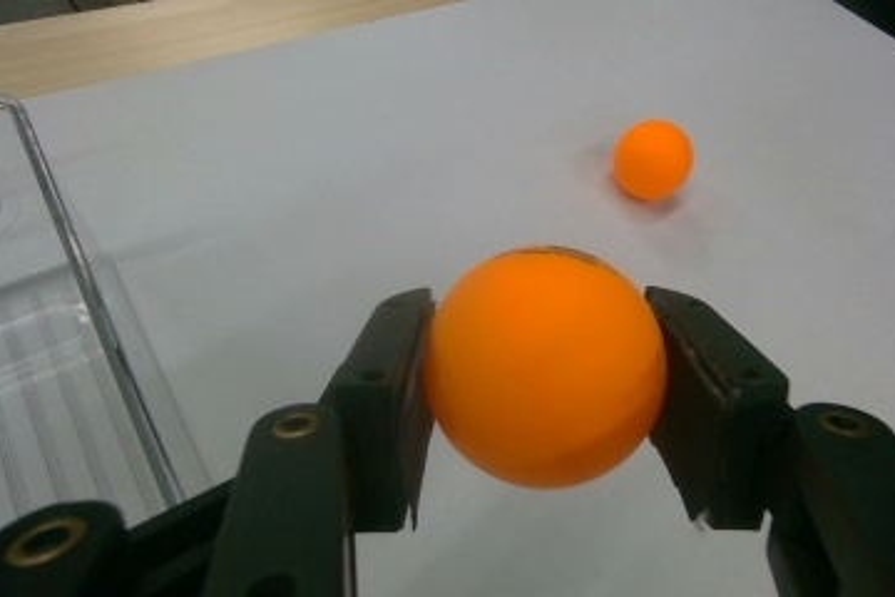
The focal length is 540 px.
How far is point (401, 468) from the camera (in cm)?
7.2
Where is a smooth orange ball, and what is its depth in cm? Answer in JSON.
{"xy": [655, 150], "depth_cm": 26.4}
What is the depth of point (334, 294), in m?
0.226
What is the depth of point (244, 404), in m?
0.194
